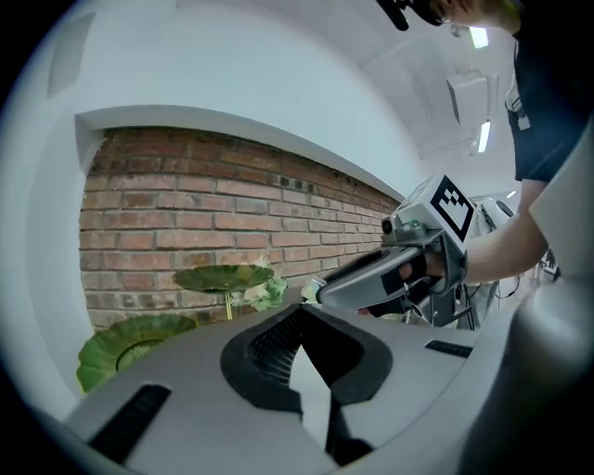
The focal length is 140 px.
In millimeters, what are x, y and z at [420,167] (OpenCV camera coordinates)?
(2323, -1323, 1978)

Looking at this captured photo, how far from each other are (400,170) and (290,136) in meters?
1.167

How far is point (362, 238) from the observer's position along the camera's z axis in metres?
0.832

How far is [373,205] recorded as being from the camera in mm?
944

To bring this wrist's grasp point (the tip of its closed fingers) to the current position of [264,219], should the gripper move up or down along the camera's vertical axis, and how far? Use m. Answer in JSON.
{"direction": "up", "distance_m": 0.117}

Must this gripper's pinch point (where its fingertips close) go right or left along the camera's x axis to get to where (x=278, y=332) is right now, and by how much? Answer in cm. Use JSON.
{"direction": "left", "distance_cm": 1.9}

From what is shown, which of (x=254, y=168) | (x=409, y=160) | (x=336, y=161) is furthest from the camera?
(x=409, y=160)

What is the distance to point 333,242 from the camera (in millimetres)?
682

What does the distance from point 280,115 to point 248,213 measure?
0.351 m

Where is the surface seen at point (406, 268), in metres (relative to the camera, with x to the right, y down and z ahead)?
(0.096, 0.028, 0.105)

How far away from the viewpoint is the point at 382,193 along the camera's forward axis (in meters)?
1.060

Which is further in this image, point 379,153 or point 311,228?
point 379,153

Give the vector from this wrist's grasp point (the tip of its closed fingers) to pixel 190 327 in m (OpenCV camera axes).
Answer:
(-0.186, 0.096, 0.065)

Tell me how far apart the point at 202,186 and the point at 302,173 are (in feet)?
1.334

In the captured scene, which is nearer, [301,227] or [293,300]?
[293,300]

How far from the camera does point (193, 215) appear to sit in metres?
0.364

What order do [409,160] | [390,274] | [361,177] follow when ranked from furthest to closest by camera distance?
[409,160] → [361,177] → [390,274]

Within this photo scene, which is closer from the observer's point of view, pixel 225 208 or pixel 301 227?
pixel 225 208

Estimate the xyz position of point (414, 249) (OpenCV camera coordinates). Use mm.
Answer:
(100, 10, 100)

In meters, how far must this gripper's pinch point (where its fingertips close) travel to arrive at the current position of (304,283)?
0.483

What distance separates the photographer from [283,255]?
0.526m

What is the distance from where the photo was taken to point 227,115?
0.291 meters

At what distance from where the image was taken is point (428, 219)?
0.332 ft

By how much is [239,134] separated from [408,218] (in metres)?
0.513

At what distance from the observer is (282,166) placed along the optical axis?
542mm

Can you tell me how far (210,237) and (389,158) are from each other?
125.1 cm
